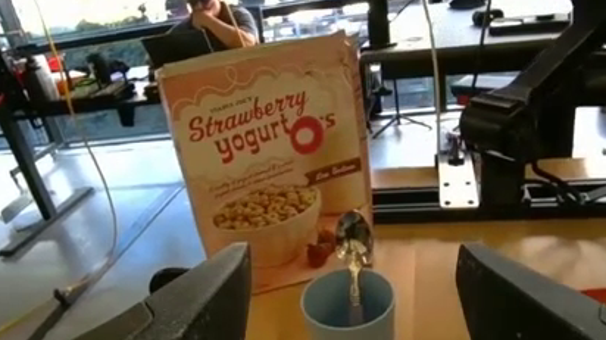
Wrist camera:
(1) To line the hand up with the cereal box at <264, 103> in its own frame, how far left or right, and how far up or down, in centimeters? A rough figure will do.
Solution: 6 cm to the left and 4 cm down.
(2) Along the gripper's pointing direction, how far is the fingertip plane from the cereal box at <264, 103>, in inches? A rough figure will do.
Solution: 15 in.
